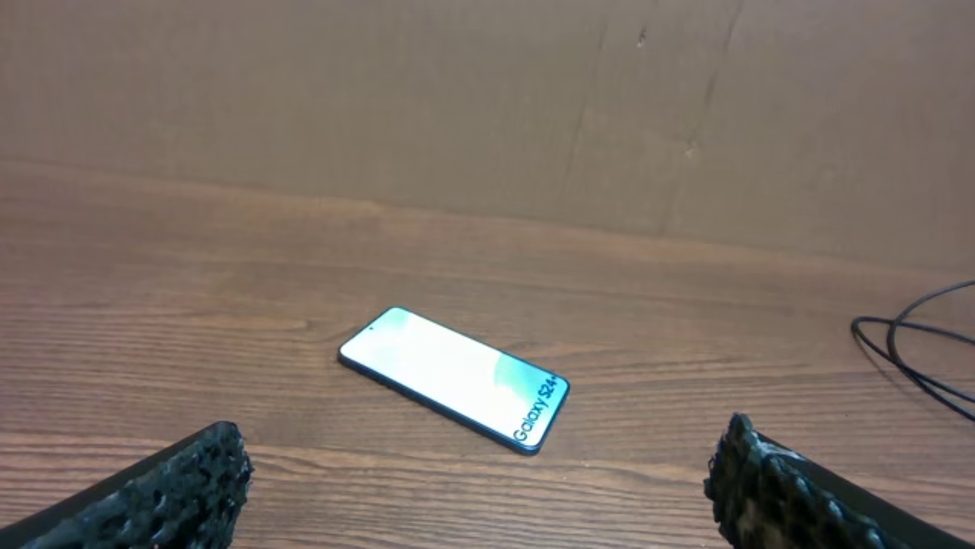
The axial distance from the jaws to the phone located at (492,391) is 0.201 m.
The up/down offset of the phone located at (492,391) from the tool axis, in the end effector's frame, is 0.150 m down.
